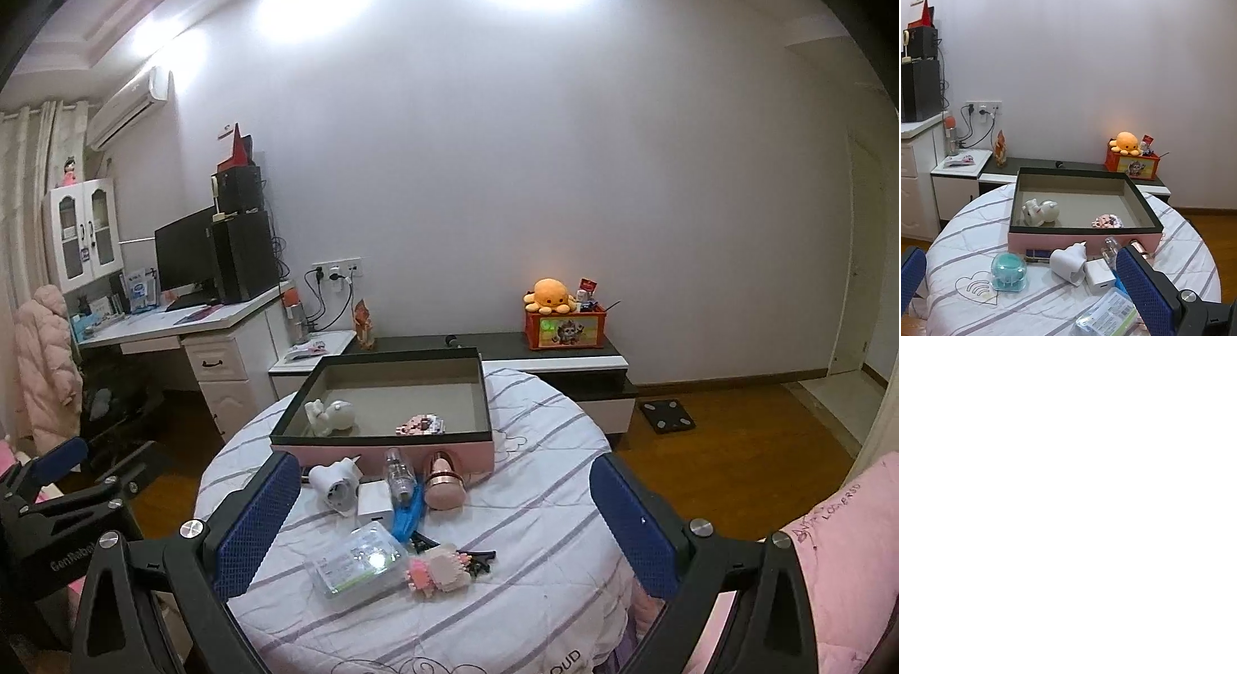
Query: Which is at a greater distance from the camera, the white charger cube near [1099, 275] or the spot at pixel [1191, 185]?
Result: spot at pixel [1191, 185]
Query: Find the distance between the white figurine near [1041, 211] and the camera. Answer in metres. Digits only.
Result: 0.43
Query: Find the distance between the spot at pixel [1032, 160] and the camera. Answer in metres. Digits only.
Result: 1.53
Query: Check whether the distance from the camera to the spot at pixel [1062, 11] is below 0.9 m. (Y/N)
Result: N
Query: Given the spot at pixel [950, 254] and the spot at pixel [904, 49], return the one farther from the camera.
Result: spot at pixel [904, 49]
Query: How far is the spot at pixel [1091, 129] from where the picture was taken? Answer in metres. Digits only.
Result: 1.55
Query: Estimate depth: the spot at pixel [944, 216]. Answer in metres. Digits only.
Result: 1.29
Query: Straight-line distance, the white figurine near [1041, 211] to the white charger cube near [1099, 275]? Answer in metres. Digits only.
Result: 0.16
